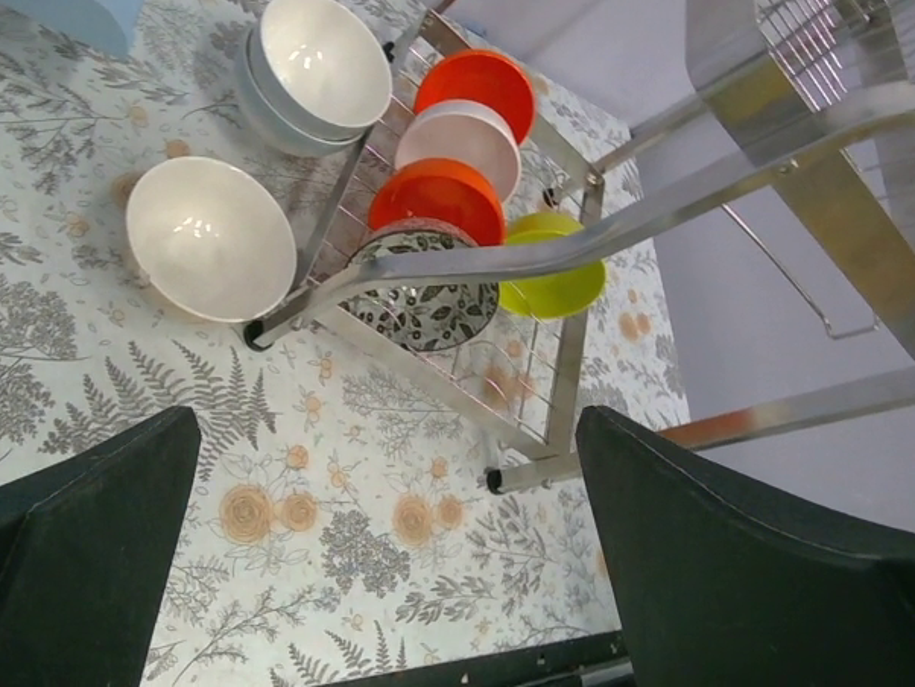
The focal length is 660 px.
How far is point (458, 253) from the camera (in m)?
0.37
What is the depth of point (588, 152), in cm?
91.3
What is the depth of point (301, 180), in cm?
57.0
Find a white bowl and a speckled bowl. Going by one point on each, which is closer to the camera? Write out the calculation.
White bowl: pixel (212, 242), depth ≈ 47.4 cm
Speckled bowl: pixel (432, 318), depth ≈ 53.1 cm
Comparison: 47.4 < 53.1
Closer: white bowl
